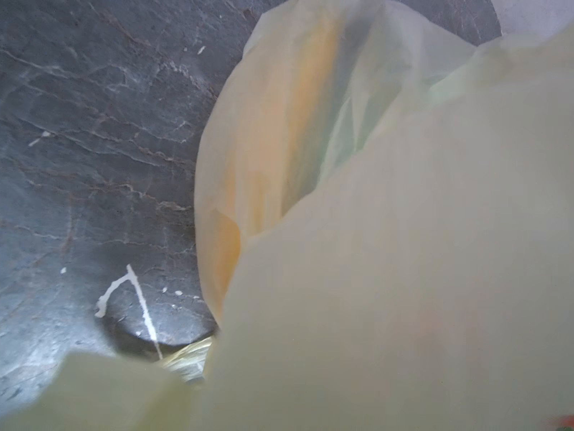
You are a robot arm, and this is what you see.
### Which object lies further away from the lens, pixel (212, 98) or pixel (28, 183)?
pixel (212, 98)

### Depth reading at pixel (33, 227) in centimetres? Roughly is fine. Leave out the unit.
9

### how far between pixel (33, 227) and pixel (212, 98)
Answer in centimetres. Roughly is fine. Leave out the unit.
10

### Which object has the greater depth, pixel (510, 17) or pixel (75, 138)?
pixel (510, 17)

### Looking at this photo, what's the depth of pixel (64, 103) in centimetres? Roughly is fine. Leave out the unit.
9

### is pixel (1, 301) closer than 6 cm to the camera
No

